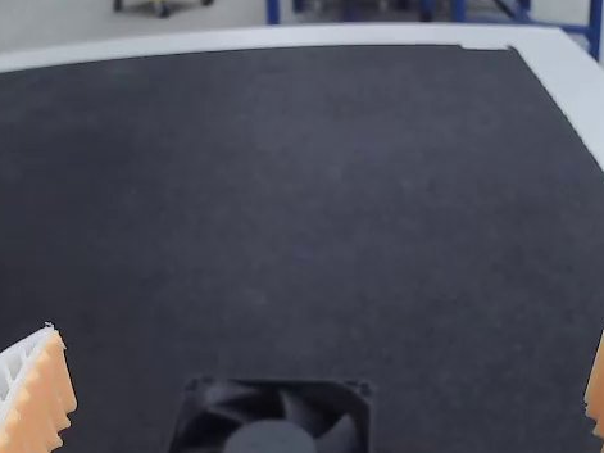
> What margin of depth does the point at 275,216 have over the point at 87,320 (mm)? Answer in a sentence.
The point at 275,216 is farther from the camera than the point at 87,320 by 107 millimeters.
> distance camera the point at 207,85
In mm, please. Answer in a sentence.
The camera is separated from the point at 207,85 by 840 millimeters.
> Depth estimate for the point at 318,176, please. In mm, please. Answer in a sentence.
The distance from the camera to the point at 318,176 is 606 millimeters.
> How far is it from the point at 76,54 over to the point at 207,85 (mm)? Answer in a sentence.
The Euclidean distance from the point at 76,54 to the point at 207,85 measures 334 millimeters.
> Report the depth value at the point at 331,363. In mm, please. Answer in a sentence.
From where the picture was taken, the point at 331,363 is about 397 millimeters away.
> For this image, is the point at 76,54 less than 500 millimeters away from the camera? Return a boolean.
False
